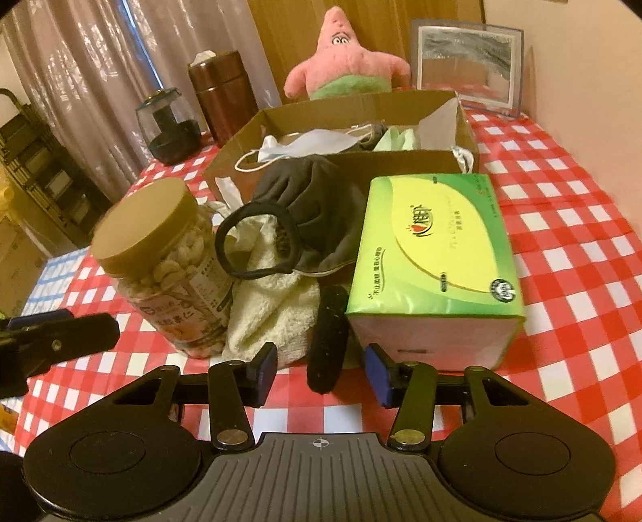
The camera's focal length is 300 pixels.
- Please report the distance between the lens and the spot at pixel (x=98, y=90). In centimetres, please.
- 123.2 centimeters.
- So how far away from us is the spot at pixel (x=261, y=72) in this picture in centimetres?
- 129.3 centimeters.
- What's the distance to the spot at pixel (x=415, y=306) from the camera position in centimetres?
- 14.5 centimeters.
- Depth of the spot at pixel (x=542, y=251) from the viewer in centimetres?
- 23.7 centimeters.
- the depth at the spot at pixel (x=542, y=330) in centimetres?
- 18.9 centimeters.
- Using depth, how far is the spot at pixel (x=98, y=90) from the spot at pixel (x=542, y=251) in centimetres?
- 212.1 centimeters.
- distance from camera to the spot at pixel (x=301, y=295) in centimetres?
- 23.0 centimeters.
